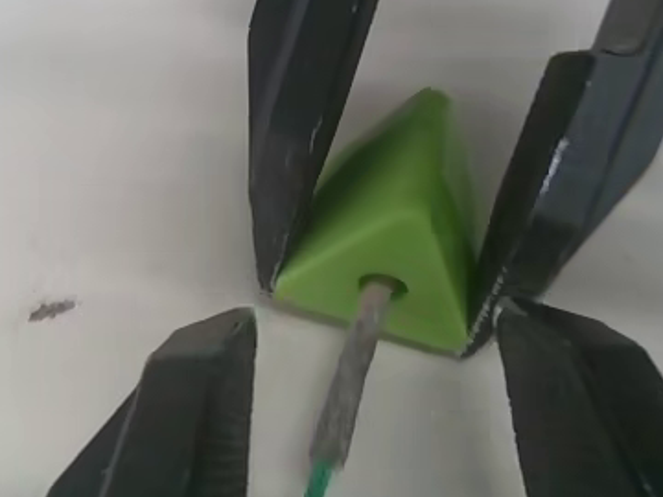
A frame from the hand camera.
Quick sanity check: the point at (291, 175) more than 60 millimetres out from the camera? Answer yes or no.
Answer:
Yes
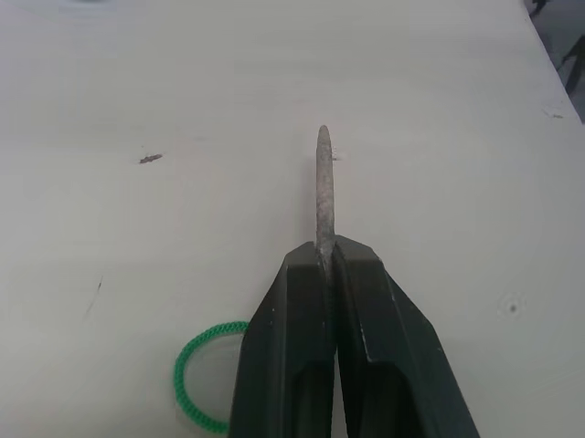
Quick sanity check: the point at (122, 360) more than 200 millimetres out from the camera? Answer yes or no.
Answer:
No
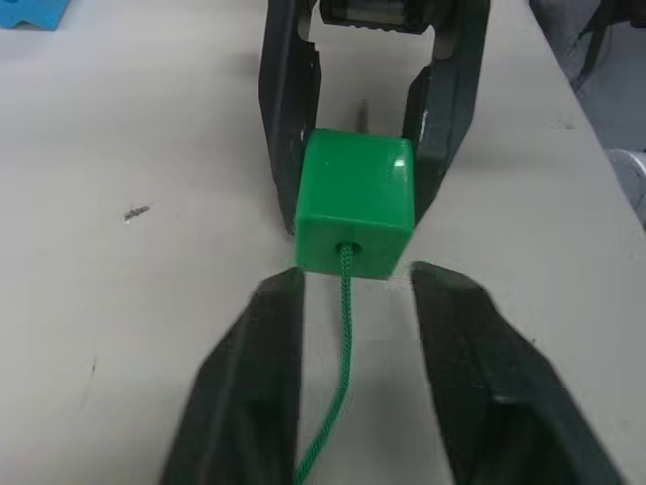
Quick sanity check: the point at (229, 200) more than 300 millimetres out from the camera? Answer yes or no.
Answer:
No
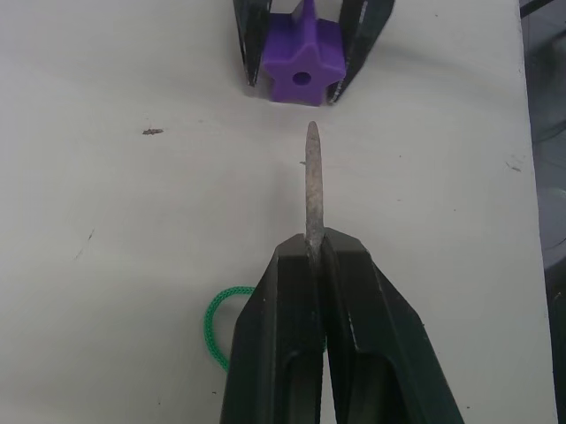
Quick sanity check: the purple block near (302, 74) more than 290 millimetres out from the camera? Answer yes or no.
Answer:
No
